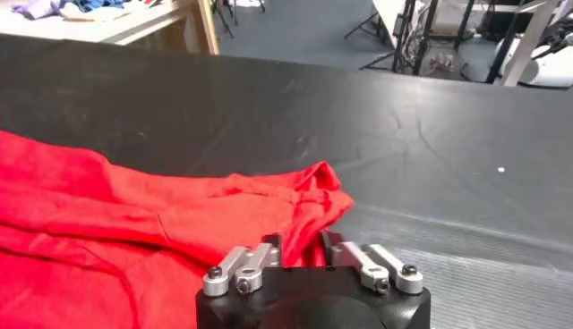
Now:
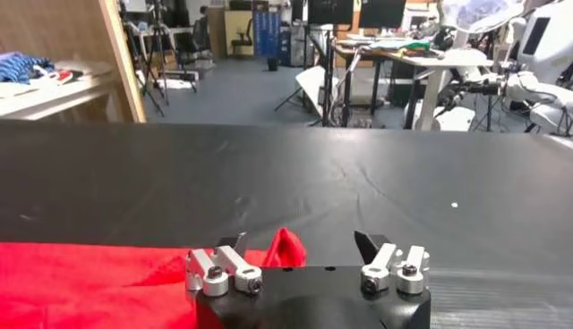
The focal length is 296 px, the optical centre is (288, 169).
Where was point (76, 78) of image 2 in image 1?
[159, 1]
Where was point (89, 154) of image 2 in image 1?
[178, 84]
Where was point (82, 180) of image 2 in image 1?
[175, 108]
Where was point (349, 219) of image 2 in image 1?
[394, 169]
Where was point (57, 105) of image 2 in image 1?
[144, 30]
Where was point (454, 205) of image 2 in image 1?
[500, 169]
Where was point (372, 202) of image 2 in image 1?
[420, 156]
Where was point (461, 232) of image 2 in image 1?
[497, 196]
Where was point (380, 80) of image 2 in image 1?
[476, 6]
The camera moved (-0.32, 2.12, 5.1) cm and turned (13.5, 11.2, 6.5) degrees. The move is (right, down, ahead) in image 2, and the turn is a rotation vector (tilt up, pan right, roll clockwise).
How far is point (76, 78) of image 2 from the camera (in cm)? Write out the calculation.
Match in image 1: (159, 1)
Lens distortion: small
With the camera's turn undone = (159, 1) rotated by (-13.5, -11.2, -6.5) degrees = (85, 89)
Parallax in y = 89 − 78 = 11 px
Pixels from centre = 89 − 169 = -80 px
Depth = (focal length × move down − pixels from centre × move ahead) / parallax = (296 × 2.12 − (-80) × 5.1) / 11 = (627.52 − (-408)) / 11 = 1035.52 / 11 = 94.1 cm
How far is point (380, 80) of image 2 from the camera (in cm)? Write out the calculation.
Match in image 1: (476, 6)
Lens distortion: small
With the camera's turn undone = (476, 6) rotated by (-13.5, -11.2, -6.5) degrees = (378, 84)
Parallax in y = 84 − 80 = 4 px, too small to triangulate
Estimated depth ≈ 389.9 cm
